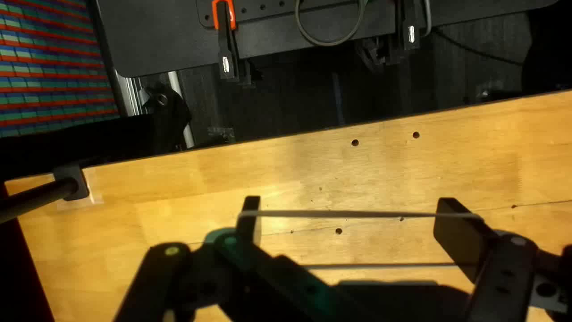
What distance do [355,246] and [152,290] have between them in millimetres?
432

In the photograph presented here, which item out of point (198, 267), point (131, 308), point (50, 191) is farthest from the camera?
point (50, 191)

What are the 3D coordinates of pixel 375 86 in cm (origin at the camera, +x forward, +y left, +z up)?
(110.4, -29.6, 25.9)

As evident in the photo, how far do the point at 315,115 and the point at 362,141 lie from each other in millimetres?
722

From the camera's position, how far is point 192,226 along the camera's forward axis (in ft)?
1.684

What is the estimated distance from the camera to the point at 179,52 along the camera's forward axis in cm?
49.1

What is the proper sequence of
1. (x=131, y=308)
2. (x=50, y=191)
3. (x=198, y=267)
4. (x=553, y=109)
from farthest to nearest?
(x=50, y=191) > (x=553, y=109) > (x=198, y=267) > (x=131, y=308)

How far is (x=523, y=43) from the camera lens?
103.2 centimetres

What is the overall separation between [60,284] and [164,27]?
0.476 meters

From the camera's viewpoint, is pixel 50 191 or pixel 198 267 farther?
pixel 50 191

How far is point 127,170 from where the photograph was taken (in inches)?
19.82

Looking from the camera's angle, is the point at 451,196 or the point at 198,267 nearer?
the point at 198,267

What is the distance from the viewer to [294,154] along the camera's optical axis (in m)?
0.463

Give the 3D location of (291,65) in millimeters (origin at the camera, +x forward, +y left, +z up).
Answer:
(1119, -15, 333)

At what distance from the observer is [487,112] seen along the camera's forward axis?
417mm

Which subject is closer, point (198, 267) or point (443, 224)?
point (198, 267)

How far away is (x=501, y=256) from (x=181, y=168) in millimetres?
452

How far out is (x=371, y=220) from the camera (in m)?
0.474

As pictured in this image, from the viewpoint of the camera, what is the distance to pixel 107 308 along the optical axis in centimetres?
57.6

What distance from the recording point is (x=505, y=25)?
3.364 ft

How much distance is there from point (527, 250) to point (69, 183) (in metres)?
0.571

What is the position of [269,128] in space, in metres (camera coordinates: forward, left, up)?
(1.191, 0.064, 0.125)
